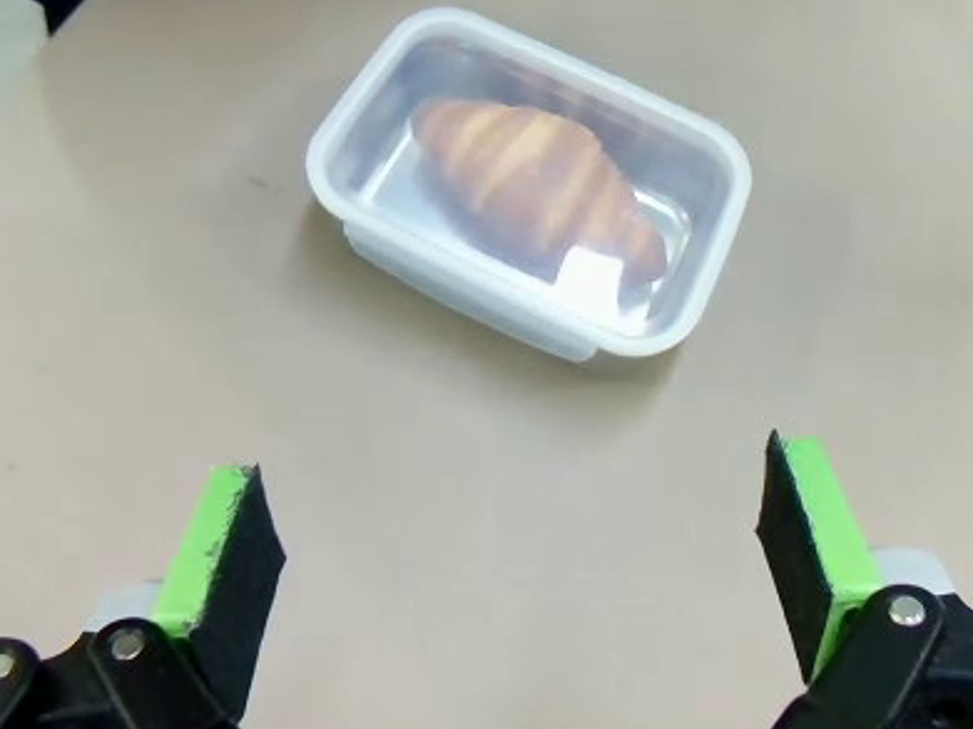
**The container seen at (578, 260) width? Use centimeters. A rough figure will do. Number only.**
20

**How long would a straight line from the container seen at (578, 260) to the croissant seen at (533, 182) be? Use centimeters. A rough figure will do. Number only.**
5

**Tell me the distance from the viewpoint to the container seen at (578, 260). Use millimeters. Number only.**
460

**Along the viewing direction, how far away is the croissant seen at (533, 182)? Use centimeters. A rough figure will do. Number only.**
47

